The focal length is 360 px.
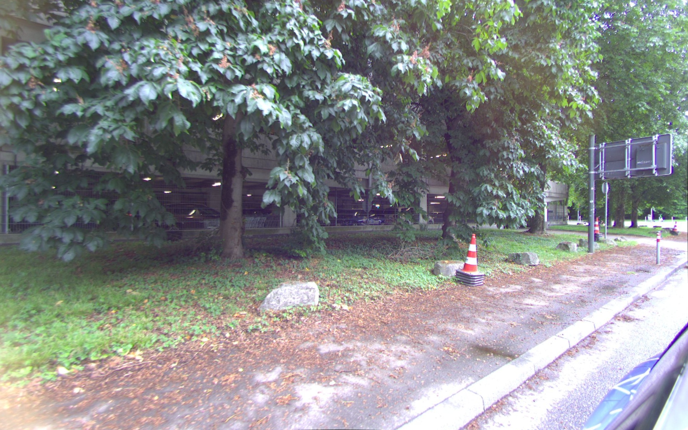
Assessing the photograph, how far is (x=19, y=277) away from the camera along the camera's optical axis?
4893mm

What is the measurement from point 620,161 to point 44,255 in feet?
53.3

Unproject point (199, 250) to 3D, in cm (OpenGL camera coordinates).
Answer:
(-293, -80, -746)

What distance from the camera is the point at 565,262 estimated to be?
396 inches

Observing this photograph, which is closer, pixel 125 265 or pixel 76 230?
pixel 76 230

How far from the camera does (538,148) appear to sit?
9.21m

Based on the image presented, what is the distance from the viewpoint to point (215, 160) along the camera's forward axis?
7.56 m

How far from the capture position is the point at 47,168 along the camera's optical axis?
465 centimetres

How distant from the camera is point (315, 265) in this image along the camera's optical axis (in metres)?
7.18

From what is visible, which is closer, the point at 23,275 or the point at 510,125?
the point at 23,275

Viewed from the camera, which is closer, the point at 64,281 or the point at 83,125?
the point at 83,125

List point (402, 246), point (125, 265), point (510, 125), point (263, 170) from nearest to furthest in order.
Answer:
point (125, 265) → point (510, 125) → point (402, 246) → point (263, 170)

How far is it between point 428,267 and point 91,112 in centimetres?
666

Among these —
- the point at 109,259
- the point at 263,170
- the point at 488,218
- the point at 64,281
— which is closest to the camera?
the point at 64,281

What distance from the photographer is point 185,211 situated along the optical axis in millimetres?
10639

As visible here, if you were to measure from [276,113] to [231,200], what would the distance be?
4170 millimetres

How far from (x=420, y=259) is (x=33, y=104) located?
7.62m

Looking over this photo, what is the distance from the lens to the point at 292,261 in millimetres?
7396

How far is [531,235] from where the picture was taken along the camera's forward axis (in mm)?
16264

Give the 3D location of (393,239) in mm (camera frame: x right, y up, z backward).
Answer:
(1865, -936, -12136)

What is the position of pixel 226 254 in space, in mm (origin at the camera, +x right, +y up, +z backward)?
(-2177, -803, -6866)

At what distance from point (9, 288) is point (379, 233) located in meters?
11.9

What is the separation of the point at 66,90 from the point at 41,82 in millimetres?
206
